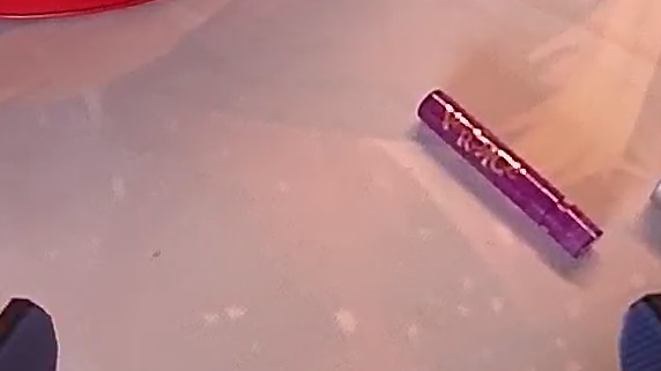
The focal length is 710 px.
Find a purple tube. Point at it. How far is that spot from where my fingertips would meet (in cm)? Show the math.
Where the fingertips would meet: at (333, 295), depth ≈ 13.1 cm
Purple tube: at (442, 111), depth ≈ 18.9 cm
Ahead = object depth - fingertip depth = 18.9 - 13.1 = 5.8 cm
Right of the fingertips ≈ 2.9 cm
Down from the fingertips ≈ -3.5 cm
Distance = sqrt(ahead^2 + right^2 + down^2) = sqrt(5.8^2 + 2.9^2 + (-3.5)^2) = 7.4 cm
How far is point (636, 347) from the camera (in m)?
0.105
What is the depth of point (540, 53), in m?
0.208
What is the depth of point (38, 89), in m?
0.209
